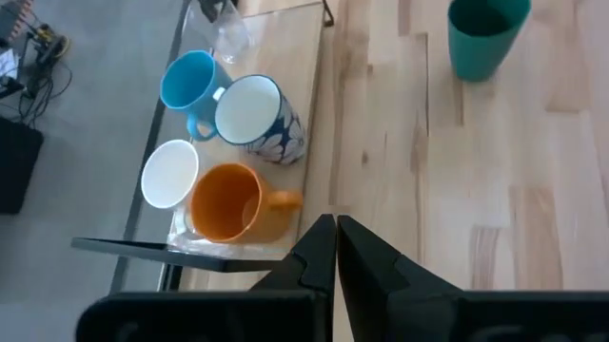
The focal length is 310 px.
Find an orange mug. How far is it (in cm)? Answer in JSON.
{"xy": [242, 212], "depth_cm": 40.8}
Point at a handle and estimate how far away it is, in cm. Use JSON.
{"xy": [284, 199], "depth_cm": 31.4}
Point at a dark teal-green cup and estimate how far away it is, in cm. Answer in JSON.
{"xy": [485, 20], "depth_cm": 36.5}
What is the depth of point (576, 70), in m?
0.370
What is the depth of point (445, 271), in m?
0.357
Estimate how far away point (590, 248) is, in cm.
31.7
